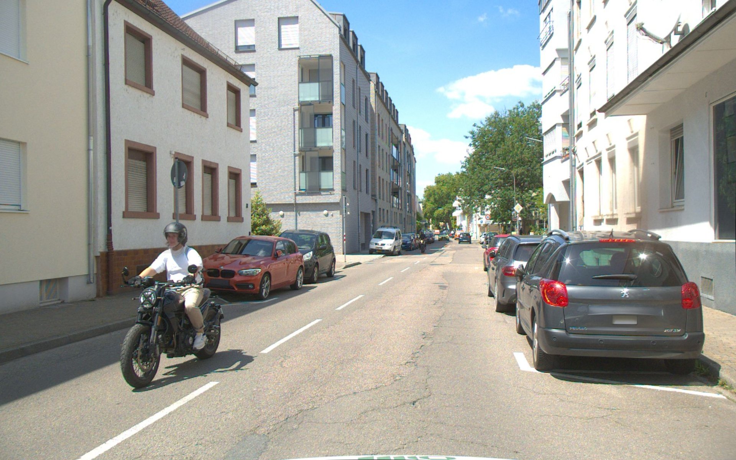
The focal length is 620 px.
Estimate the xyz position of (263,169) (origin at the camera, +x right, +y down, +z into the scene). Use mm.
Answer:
(-7366, -3592, 41264)

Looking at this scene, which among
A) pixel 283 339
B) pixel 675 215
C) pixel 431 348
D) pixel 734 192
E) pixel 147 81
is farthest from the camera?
pixel 147 81

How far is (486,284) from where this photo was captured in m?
18.0

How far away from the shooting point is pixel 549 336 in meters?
6.39

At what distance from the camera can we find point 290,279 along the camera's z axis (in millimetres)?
16957

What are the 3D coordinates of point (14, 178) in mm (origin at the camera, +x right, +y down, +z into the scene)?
(-6800, -868, 11712)

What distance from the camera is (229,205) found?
2164 centimetres

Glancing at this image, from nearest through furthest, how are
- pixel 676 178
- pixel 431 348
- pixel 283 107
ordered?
pixel 431 348
pixel 676 178
pixel 283 107

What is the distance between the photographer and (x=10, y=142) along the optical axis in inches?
459

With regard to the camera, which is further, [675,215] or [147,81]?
[147,81]

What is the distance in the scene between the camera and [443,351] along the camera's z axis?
7.62 meters

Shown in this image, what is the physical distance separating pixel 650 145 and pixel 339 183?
27.2 m

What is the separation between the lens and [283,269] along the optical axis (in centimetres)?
1615

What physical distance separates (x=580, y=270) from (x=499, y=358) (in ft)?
5.12

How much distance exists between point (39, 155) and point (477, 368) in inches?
391

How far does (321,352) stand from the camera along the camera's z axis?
7399 mm

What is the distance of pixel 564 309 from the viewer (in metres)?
6.36

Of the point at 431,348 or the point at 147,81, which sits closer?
the point at 431,348

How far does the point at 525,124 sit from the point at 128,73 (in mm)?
68726

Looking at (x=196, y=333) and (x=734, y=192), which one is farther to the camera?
(x=734, y=192)

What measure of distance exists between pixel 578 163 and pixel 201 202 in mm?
14274

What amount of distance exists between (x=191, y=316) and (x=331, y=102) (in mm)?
34939

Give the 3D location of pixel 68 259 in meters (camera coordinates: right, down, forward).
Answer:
(-6.48, 0.67, 13.15)
